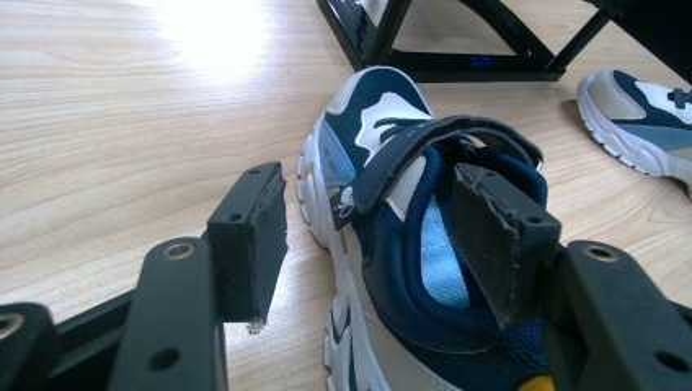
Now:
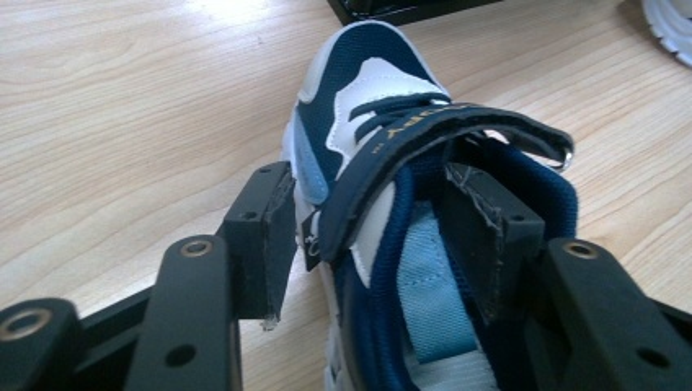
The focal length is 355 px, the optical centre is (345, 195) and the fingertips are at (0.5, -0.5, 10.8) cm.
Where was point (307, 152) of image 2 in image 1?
[337, 147]
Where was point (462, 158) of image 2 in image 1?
[469, 162]
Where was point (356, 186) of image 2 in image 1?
[395, 155]
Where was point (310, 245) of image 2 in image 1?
[340, 210]
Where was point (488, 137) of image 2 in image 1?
[482, 146]
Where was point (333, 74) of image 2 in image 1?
[359, 97]
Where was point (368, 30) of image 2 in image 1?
[387, 73]
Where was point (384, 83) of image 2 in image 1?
[398, 111]
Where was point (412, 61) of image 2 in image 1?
[418, 100]
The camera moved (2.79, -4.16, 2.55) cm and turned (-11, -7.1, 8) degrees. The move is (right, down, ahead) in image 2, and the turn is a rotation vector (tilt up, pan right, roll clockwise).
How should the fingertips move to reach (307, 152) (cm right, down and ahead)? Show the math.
In image 1: (337, 147)
Lens distortion: small
With the camera's turn undone = (337, 147) rotated by (11, 7.1, -8) degrees = (370, 73)
Parallax in y = 73 - 152 = -79 px
Pixels from centre = 73 - 195 = -122 px
Depth = (focal length × move down - pixels from centre × move ahead) / parallax = (355 × (-4.16) - (-122) × 2.55) / (-79) = (-1476.8 - (-311.1)) / (-79) = -1165.7 / (-79) = 14.8 cm
Right of the camera = (x - centre x) × depth / focal length = (307 - 345) × 14.8 / 355 = -1.6 cm
Down from the camera = (y - centre y) × depth / focal length = (152 - 195) × 14.8 / 355 = -1.8 cm
From the fingertips = (right, down, depth) - fingertips = (-1.6, -1.8, 14.8) - (0.5, -0.5, 10.8) = (-2.1, -1.3, 4.0) cm
Between the fingers? no
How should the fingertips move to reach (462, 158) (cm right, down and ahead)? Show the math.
In image 1: (469, 162)
Lens distortion: small
With the camera's turn undone = (469, 162) rotated by (11, 7.1, -8) degrees = (516, 65)
Parallax in y = 65 - 158 = -93 px
Pixels from centre = 65 - 195 = -130 px
Depth = (focal length × move down - pixels from centre × move ahead) / parallax = (355 × (-4.16) - (-130) × 2.55) / (-93) = (-1476.8 - (-331.5)) / (-93) = -1145.3 / (-93) = 12.3 cm
Right of the camera = (x - centre x) × depth / focal length = (462 - 345) × 12.3 / 355 = 4.1 cm
Down from the camera = (y - centre y) × depth / focal length = (158 - 195) × 12.3 / 355 = -1.3 cm
From the fingertips = (right, down, depth) - fingertips = (4.1, -1.3, 12.3) - (0.5, -0.5, 10.8) = (3.6, -0.8, 1.5) cm
Between the fingers? no
